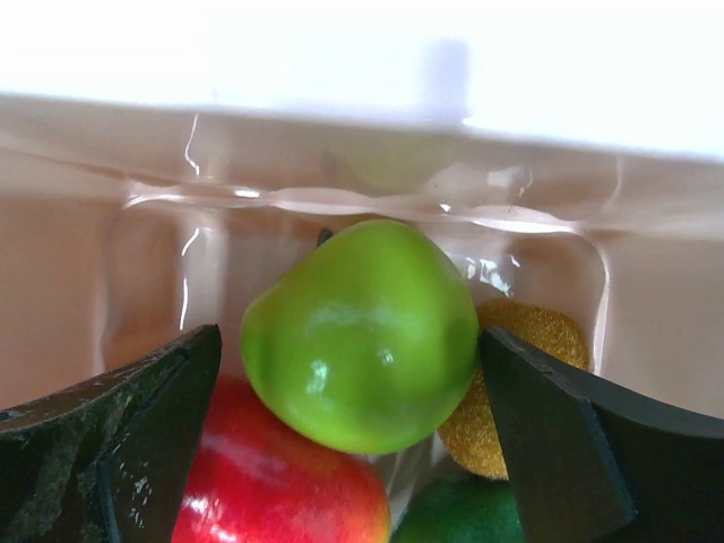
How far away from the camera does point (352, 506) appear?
15.4 centimetres

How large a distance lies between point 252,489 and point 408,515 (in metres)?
0.075

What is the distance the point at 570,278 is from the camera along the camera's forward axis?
0.571 ft

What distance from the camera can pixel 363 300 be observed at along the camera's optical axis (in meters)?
0.127

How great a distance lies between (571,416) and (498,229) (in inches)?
4.09

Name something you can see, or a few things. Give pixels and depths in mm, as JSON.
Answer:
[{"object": "golden rough fruit", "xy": [476, 436], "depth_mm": 160}, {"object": "red fruit", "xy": [283, 487], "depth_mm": 145}, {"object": "light green fruit", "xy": [361, 334], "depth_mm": 124}]

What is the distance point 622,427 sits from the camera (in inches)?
2.81

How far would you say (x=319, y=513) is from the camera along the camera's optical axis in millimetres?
147

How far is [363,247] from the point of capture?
136 millimetres

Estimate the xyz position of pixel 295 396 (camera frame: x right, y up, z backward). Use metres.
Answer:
(-0.019, -0.035, -0.128)

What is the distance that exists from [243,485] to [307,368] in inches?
1.96

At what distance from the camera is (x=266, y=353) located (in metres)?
0.134

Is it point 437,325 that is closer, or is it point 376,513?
point 437,325

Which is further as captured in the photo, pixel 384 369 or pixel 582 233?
pixel 582 233

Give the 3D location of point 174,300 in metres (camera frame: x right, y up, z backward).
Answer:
(-0.078, -0.011, -0.184)

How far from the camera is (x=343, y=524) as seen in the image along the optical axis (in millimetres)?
150

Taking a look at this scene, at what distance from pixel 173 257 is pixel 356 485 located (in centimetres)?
11.5

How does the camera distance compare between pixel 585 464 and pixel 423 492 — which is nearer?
pixel 585 464
